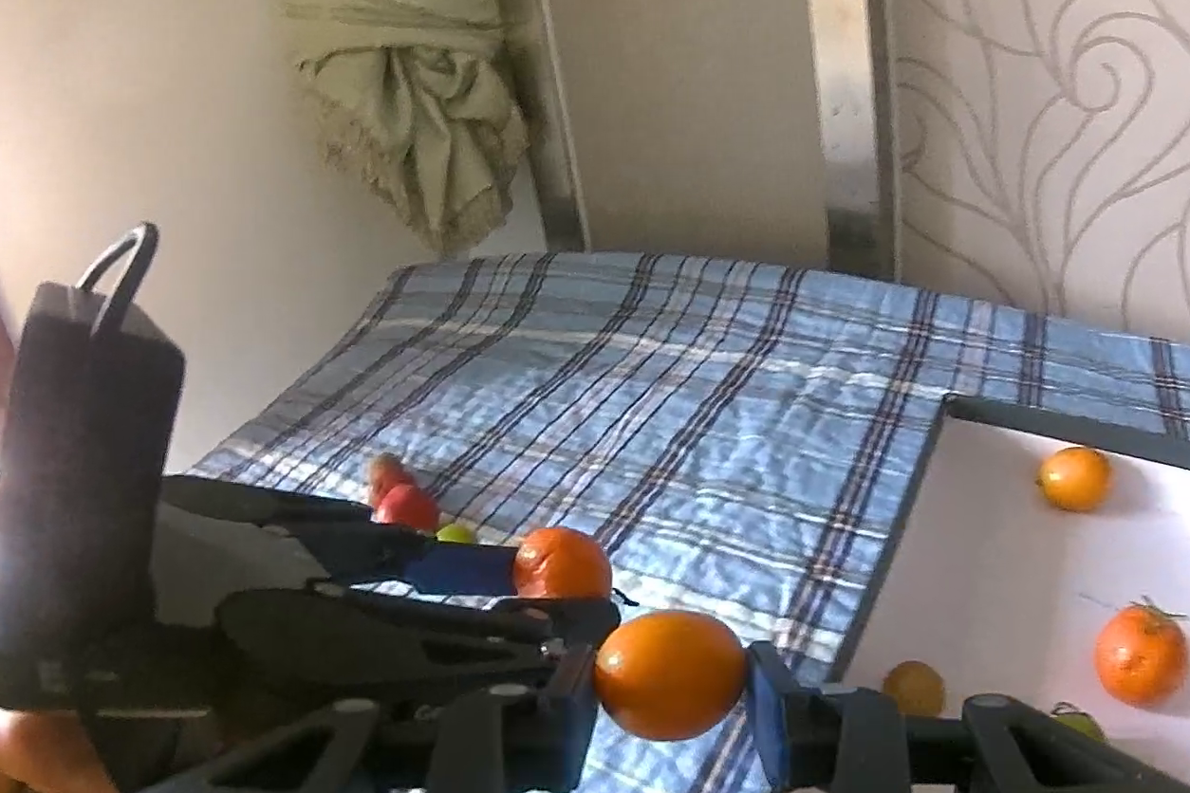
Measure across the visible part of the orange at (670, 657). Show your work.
Real span ~ 2.5 cm
Edge pixels: (670, 610), (670, 740)
Apparent span = 740 - 610 = 130 px
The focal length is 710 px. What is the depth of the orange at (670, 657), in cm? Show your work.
Depth = focal length * real span / apparent span = 710 * 2.5 / 130 = 13.7 cm
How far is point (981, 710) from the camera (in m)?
0.08
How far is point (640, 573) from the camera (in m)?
0.33
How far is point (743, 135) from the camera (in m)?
0.59
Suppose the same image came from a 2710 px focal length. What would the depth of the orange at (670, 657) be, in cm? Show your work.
Depth = focal length * real span / apparent span = 2710 * 2.5 / 130 = 52.1 cm
